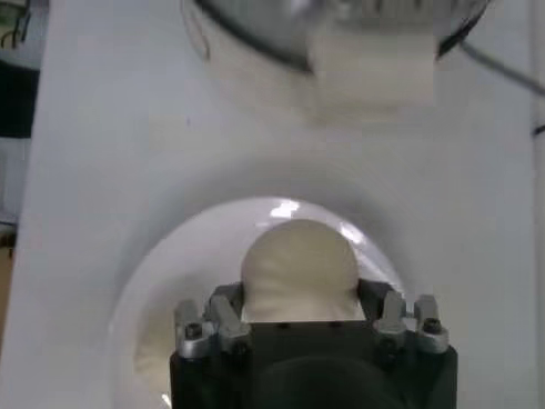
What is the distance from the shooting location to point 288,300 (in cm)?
21.7

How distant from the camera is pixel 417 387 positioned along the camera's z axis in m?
0.131

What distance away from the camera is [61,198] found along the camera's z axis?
31.2cm

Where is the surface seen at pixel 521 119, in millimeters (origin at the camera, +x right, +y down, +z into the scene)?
(223, -76, 314)

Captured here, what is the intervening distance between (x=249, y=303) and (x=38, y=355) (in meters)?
0.196

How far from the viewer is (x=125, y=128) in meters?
0.322

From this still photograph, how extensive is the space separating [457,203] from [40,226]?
1.148 feet

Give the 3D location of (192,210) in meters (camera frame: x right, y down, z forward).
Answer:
(-0.066, 0.005, 0.307)

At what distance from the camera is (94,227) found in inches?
12.16

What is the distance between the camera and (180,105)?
326 millimetres

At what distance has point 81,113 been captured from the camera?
32.2 cm

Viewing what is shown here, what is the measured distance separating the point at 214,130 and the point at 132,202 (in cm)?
9.2

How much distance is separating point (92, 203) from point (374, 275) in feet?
0.780

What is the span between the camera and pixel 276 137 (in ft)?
1.034

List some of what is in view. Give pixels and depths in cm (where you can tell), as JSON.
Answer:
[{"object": "plate", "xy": [180, 283], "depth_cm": 29.5}, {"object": "baozi", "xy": [299, 270], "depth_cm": 21.9}, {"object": "cable", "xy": [528, 83]}]
